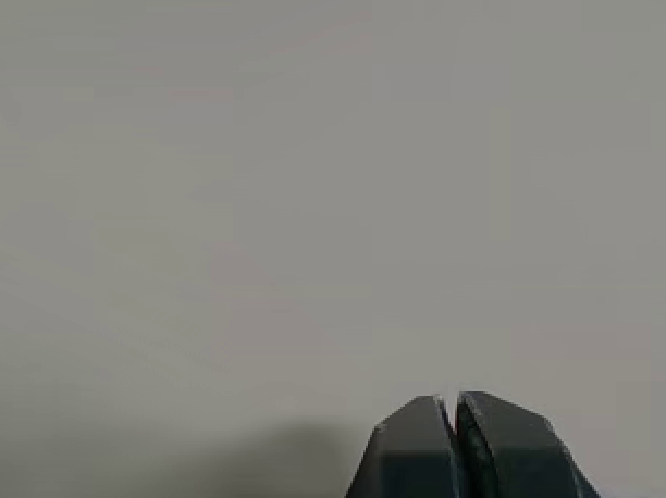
Checking: how far is the spot at pixel (x=312, y=420) from my camera right now?
Options: 405 millimetres | 214 millimetres | 113 millimetres
113 millimetres
camera to the spot at pixel (x=381, y=462) distance pls
Options: 78 millimetres | 38 millimetres | 335 millimetres | 162 millimetres
78 millimetres
how far the spot at pixel (x=312, y=420) from the spot at pixel (x=381, y=462)
Options: 19 millimetres | 10 millimetres | 36 millimetres
36 millimetres
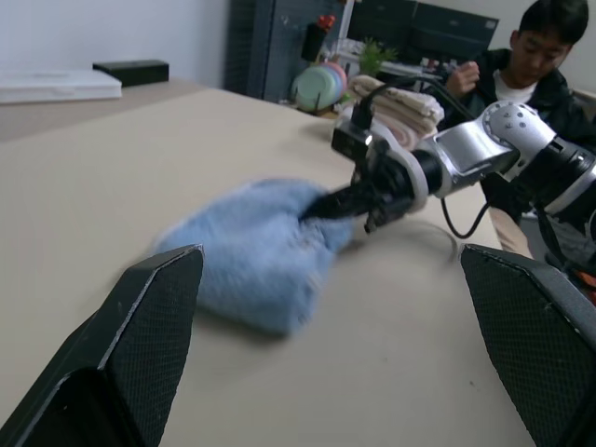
Checking: how far is the spot at pixel (x=350, y=204) from my camera right now?
Options: 329 millimetres | 514 millimetres
329 millimetres
camera to the spot at pixel (x=364, y=121) distance pls
Options: 706 millimetres | 1394 millimetres | 2754 millimetres | 357 millimetres
357 millimetres
how far the spot at pixel (x=364, y=121) from the spot at pixel (x=321, y=207)
Options: 100 millimetres | 42 millimetres | 65 millimetres
100 millimetres
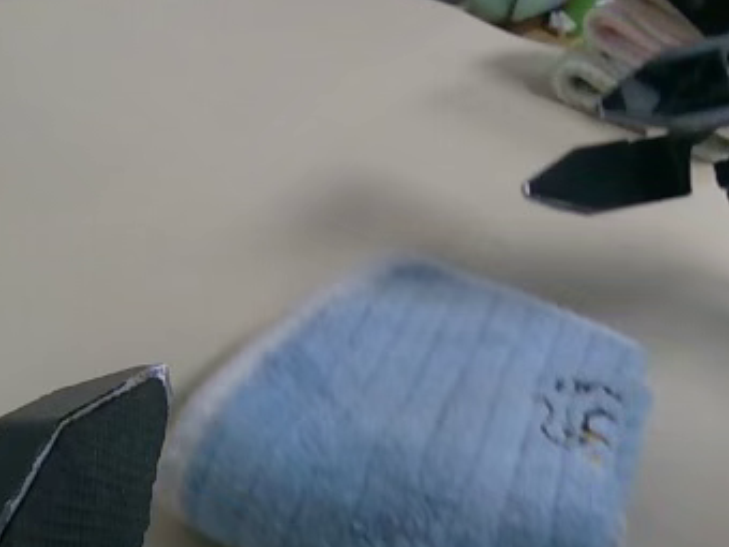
Checking: how far is the spot at pixel (x=442, y=410) from my camera right now?
Options: 122 millimetres | 241 millimetres | 936 millimetres | 475 millimetres
241 millimetres
camera to the spot at pixel (x=655, y=365) distance pls
Options: 1371 millimetres | 353 millimetres | 695 millimetres
353 millimetres
how far the spot at pixel (x=322, y=357) from the spot at pixel (x=646, y=121)
Options: 143 millimetres | 35 millimetres | 89 millimetres | 56 millimetres
143 millimetres
